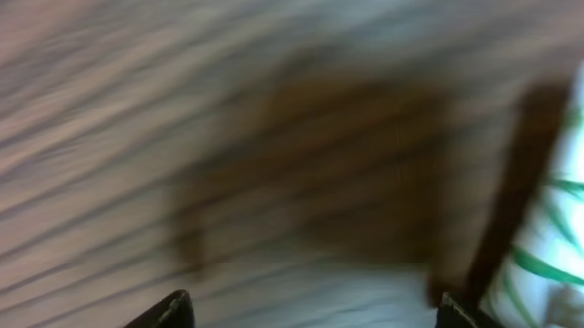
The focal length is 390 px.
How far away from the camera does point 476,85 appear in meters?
0.09

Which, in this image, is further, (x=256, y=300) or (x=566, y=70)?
(x=256, y=300)

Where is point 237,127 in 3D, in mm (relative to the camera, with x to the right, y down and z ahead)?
(-13, -9, 97)

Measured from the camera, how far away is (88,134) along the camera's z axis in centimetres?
10.2

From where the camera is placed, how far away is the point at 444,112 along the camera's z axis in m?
0.09

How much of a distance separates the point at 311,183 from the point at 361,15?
0.04 meters

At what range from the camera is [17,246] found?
111mm

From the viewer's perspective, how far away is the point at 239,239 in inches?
4.05

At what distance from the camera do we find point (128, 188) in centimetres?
10.4

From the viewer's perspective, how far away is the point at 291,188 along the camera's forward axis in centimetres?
9.8

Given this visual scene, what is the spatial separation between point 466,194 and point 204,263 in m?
0.07

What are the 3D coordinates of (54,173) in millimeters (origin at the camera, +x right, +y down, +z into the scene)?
(-62, 2, 105)

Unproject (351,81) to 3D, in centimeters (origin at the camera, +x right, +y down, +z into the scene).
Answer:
(1.4, -1.9, 9.1)

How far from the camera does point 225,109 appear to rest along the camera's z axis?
96 millimetres

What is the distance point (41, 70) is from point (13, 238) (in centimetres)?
4.7

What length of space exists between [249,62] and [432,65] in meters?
0.04

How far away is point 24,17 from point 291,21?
6.5 centimetres

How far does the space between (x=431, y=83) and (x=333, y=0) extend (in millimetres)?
29

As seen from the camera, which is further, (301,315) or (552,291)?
(301,315)

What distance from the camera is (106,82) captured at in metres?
0.10
